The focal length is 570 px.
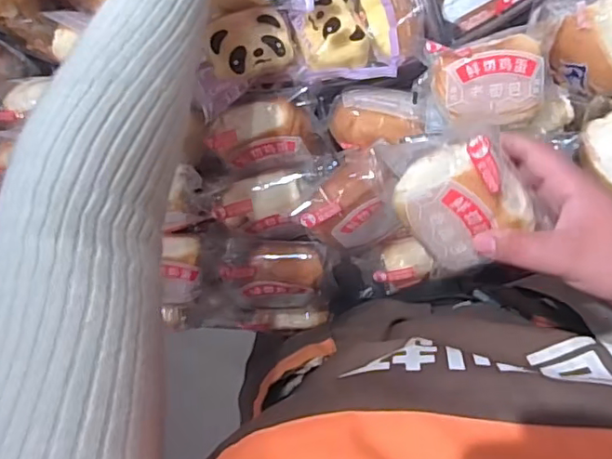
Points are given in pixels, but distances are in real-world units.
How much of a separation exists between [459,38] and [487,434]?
374 millimetres

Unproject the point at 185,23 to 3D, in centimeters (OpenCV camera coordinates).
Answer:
(-8.5, -14.6, 40.5)

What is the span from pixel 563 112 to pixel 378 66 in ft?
0.565

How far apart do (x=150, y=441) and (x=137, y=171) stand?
0.161 meters

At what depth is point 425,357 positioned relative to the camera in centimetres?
31.4

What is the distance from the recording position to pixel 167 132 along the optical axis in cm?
37.8

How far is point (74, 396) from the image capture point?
0.259 meters

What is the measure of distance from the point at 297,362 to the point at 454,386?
25.1cm

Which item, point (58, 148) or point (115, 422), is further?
point (58, 148)

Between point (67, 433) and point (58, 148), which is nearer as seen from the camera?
point (67, 433)

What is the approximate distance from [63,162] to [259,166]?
23.5cm

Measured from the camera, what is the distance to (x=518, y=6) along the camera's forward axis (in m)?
0.506

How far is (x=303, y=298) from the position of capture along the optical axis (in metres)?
0.565

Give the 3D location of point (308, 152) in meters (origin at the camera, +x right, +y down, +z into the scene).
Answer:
(0.002, -0.072, 0.540)

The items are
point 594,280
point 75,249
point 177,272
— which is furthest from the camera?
point 177,272

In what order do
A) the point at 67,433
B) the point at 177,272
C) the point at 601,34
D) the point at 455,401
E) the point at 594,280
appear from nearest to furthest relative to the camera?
the point at 67,433 < the point at 455,401 < the point at 594,280 < the point at 601,34 < the point at 177,272

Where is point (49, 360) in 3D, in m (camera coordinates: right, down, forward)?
(-0.119, 0.061, 0.266)

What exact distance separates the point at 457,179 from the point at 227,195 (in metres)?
0.262

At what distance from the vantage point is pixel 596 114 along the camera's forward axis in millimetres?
482

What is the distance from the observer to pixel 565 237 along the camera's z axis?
0.349 m

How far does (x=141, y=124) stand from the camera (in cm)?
36.0

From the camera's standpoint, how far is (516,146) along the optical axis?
0.384 metres

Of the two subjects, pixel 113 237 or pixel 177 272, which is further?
pixel 177 272
